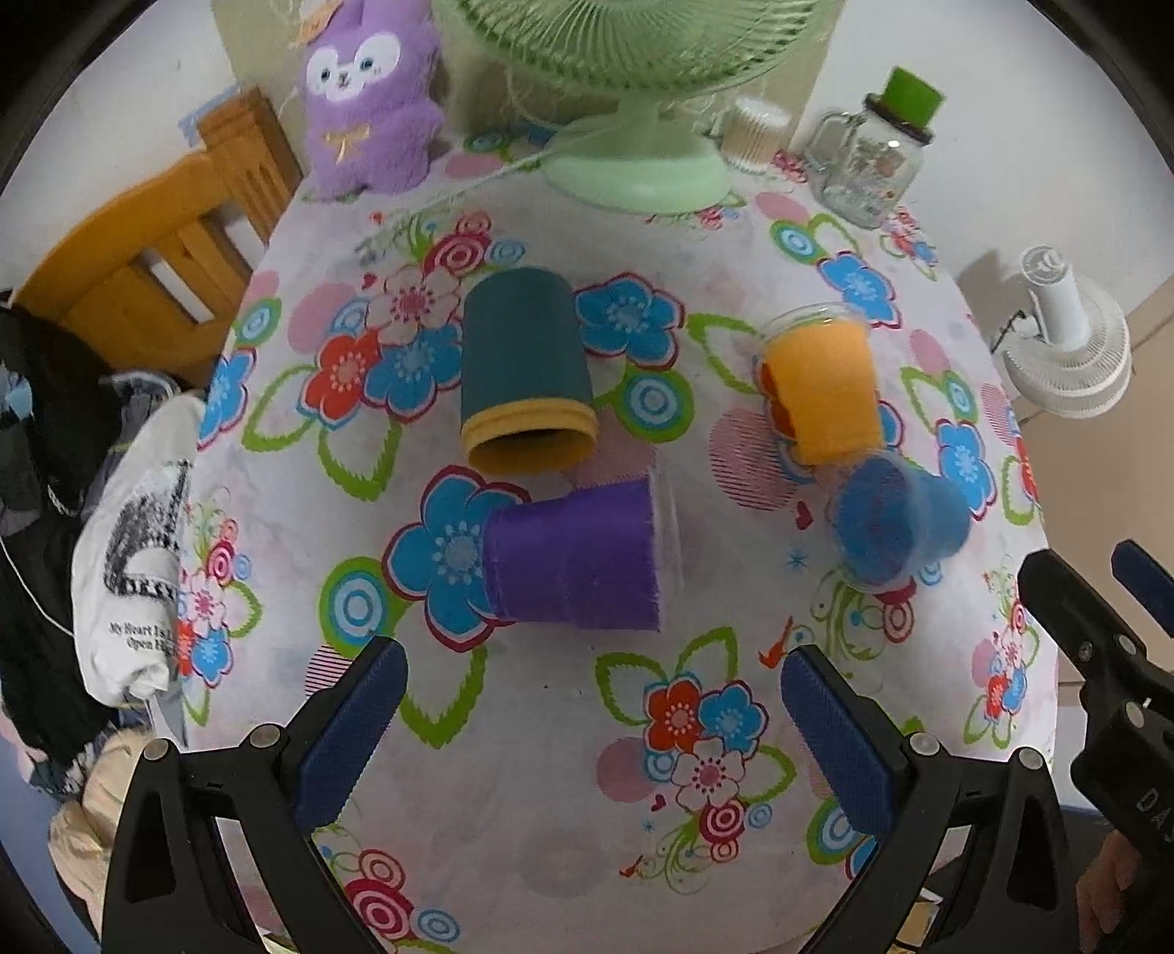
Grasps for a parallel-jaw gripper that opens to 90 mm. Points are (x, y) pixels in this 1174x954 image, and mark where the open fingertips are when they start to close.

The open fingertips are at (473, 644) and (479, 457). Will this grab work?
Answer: No

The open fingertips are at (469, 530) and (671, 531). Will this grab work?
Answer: Yes

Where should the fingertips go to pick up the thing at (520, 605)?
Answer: [[467, 554], [672, 558]]

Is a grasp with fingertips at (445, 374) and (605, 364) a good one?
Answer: Yes

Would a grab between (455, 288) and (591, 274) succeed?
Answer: No

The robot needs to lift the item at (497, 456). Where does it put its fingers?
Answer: [[447, 378], [603, 360]]

